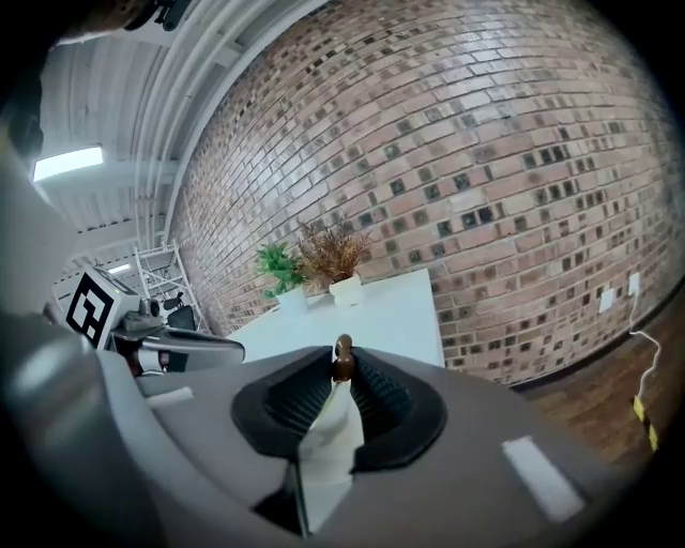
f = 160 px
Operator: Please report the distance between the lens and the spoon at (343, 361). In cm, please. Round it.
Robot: Its depth is about 10 centimetres.
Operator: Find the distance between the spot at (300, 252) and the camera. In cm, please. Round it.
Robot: That's 73 centimetres.
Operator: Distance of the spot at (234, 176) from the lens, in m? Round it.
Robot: 0.79 metres.
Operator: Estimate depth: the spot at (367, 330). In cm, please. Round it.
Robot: 31 centimetres, roughly.
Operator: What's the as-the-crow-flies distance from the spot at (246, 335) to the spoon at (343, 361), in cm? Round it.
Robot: Roughly 61 centimetres.
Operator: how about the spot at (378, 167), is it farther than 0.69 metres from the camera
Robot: No
